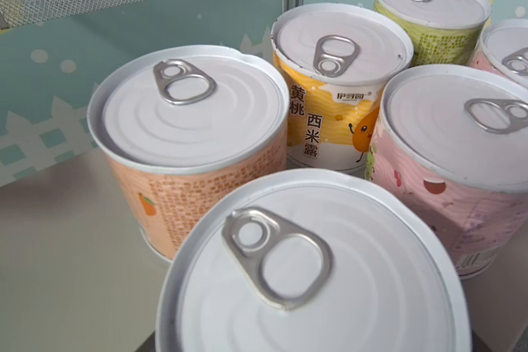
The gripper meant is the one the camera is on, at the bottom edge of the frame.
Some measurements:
how far up or down should you move the gripper, in its own frame, to line up on the silver pull-tab lid near [251, 249]? -> up by 0.025 metres
Estimate the sideways and vertical offset of the can lid near [475, 127] from the gripper's line of sight. -> right by 0.068 metres; up by 0.036 metres
Before grasping the silver pull-tab lid near [251, 249], should you move the gripper right? -> no
Looking at this photo, what's the depth of the can lid near [475, 127]? -> approximately 0.134 metres
How far must the jaws travel forward to reach the level of the silver pull-tab lid near [251, 249]? -> approximately 0.008 metres
